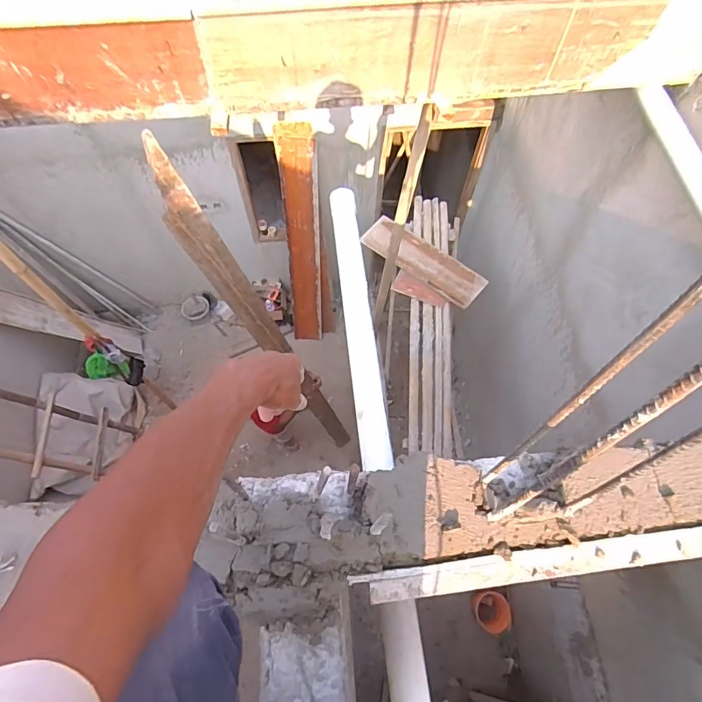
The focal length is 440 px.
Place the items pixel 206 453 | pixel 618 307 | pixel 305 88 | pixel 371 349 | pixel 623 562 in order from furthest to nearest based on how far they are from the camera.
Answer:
pixel 618 307 → pixel 305 88 → pixel 371 349 → pixel 623 562 → pixel 206 453

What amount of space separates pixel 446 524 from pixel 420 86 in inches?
56.75

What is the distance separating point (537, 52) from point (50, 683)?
183.1 cm

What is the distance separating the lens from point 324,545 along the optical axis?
2.061 ft

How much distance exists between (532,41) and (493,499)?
1.466 meters

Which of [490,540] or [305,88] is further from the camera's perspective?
[305,88]

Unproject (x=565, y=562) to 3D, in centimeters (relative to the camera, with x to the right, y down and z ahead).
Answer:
(29.8, 29.3, 61.3)

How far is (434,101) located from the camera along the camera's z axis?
1.543 m

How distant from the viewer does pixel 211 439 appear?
1.111 feet

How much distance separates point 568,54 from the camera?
145.9 cm

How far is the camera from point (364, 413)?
42.30 inches

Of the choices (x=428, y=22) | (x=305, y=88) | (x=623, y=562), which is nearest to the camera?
(x=623, y=562)

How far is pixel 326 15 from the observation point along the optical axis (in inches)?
48.86

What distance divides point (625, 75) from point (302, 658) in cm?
198.3

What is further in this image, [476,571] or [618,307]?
[618,307]

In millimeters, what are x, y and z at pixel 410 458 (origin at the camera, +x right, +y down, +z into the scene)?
(93, 169, 695)

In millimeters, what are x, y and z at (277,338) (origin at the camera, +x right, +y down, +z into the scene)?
(-411, -71, 2454)

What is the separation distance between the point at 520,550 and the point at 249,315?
180.5 cm

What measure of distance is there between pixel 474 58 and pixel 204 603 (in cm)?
165.9

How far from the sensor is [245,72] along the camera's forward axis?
4.546ft

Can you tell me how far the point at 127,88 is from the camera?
1.380 m

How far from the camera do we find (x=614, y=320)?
199.9 cm
